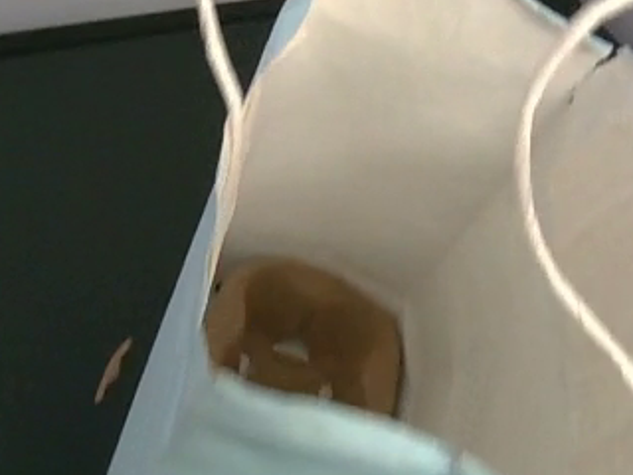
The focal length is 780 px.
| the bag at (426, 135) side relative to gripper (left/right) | Right. |
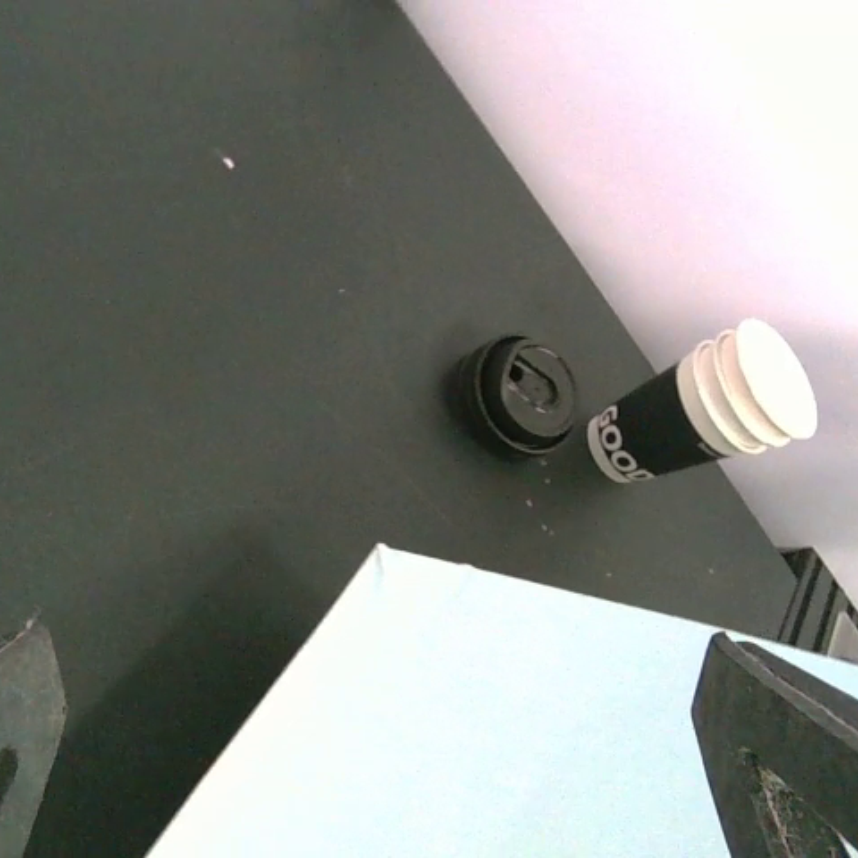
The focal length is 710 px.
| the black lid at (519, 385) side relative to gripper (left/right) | Right. |
